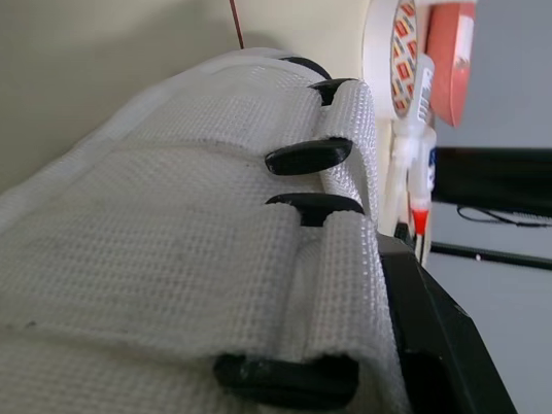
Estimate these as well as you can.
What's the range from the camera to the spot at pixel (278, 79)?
103 millimetres
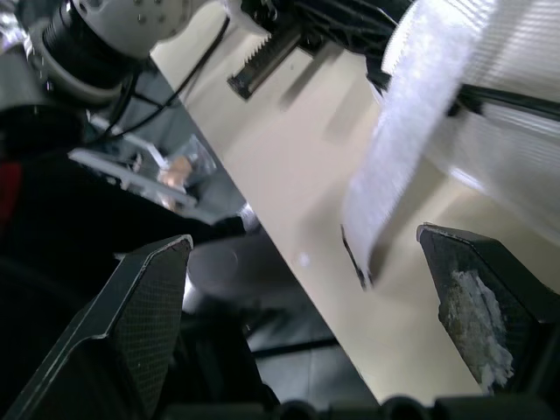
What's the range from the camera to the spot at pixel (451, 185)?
128 millimetres
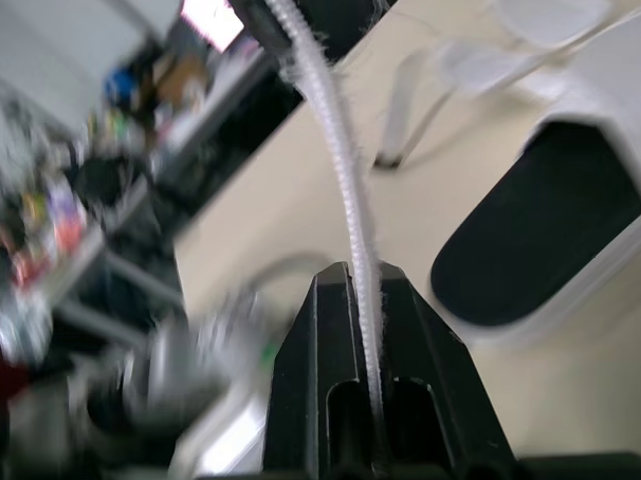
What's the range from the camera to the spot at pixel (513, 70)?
245 millimetres
